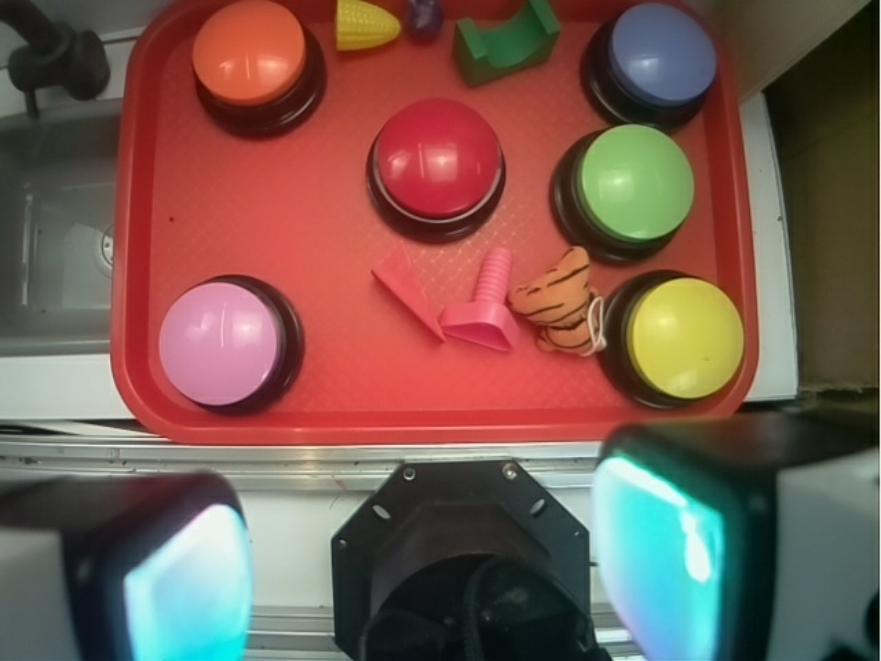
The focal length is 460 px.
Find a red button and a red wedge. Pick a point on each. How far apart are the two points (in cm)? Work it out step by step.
Red button: pixel (437, 160), depth ≈ 25.6 cm
Red wedge: pixel (410, 292), depth ≈ 25.9 cm
Offset across the image ≈ 7.6 cm
Depth offset = 25.9 − 25.6 = 0.3 cm
Straight-line distance = √(offset across the image² + depth offset²) = √(7.6² + 0.3²) = 7.6 cm
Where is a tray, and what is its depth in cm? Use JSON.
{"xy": [145, 247], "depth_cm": 28.3}
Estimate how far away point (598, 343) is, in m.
0.263
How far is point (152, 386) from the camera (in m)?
0.277
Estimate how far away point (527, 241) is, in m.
0.290
